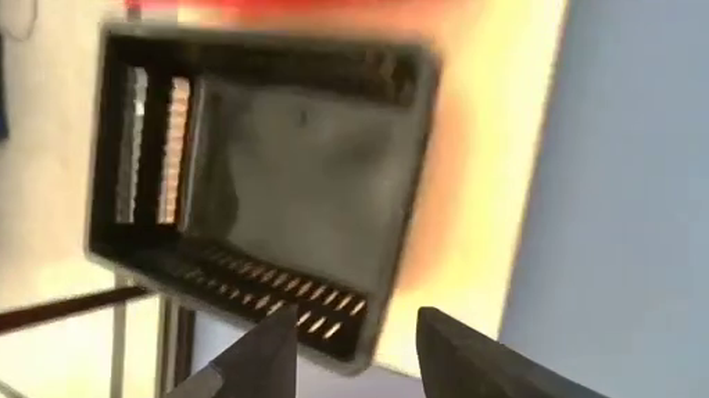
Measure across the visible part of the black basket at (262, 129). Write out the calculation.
Physical size ~ 10.5 cm
Edge pixels: (247, 322), (272, 34)
Size in the image = sqrt((272 - 247)**2 + (322 - 34)**2) = 289 px
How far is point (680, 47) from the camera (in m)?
0.172
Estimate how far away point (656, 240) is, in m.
0.182
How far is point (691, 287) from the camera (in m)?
0.178
